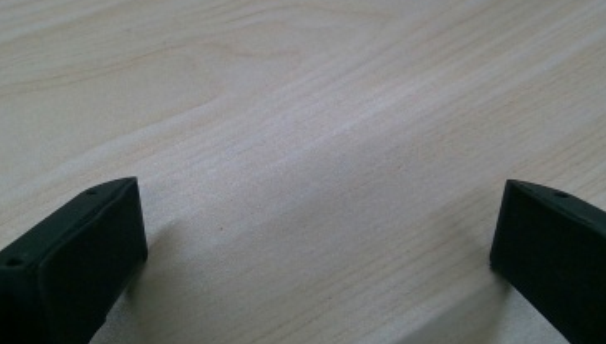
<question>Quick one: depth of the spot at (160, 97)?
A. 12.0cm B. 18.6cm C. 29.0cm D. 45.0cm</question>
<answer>A.</answer>
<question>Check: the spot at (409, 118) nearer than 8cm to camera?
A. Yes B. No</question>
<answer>B.</answer>
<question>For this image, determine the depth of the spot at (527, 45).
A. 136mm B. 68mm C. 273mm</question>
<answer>A.</answer>
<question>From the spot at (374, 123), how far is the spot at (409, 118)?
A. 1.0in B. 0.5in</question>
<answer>B.</answer>
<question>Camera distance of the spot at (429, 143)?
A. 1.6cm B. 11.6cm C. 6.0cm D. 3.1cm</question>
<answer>B.</answer>
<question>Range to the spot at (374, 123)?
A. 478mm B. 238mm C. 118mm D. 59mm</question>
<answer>C.</answer>
